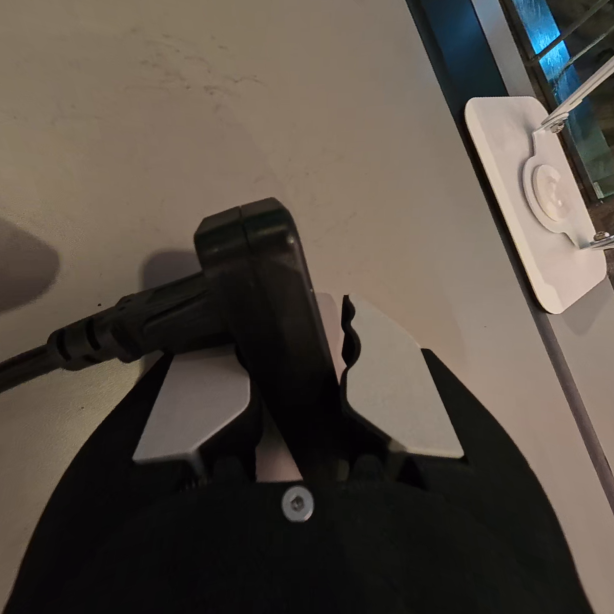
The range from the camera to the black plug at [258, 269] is 6.6 cm.
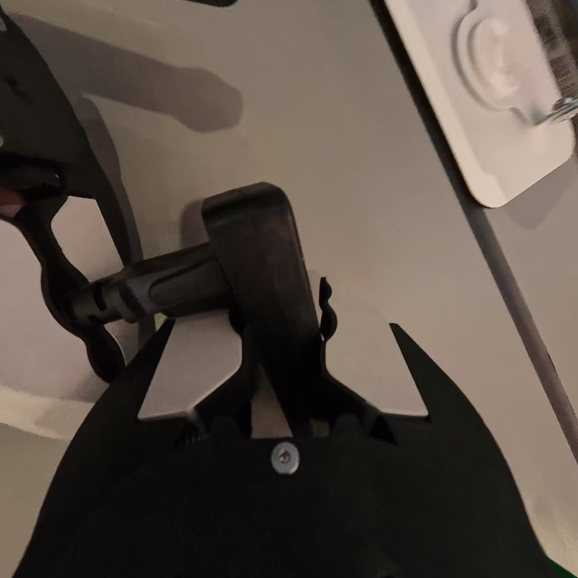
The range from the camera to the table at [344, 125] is 17.2 cm.
